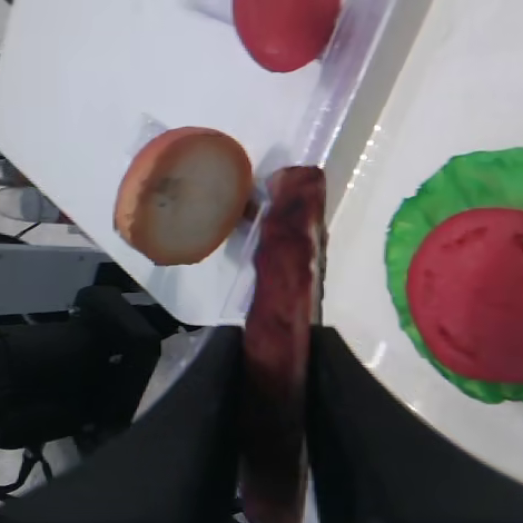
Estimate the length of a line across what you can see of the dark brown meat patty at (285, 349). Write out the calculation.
Actual span ≈ 1.3 cm
Opposite edges: (244, 346), (309, 351)
Span in the image = √((309 - 244)² + (351 - 346)²) = 65 px
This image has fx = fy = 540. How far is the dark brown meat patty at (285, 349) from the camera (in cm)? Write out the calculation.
Distance from the camera = focal length · actual span / span in the image = 540 · 1.3 / 65 = 10.8 cm
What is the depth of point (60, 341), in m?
0.449
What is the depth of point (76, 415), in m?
0.457
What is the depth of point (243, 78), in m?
0.395
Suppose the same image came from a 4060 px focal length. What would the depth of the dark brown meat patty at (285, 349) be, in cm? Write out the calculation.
Distance from the camera = focal length · actual span / span in the image = 4060 · 1.3 / 65 = 81.2 cm
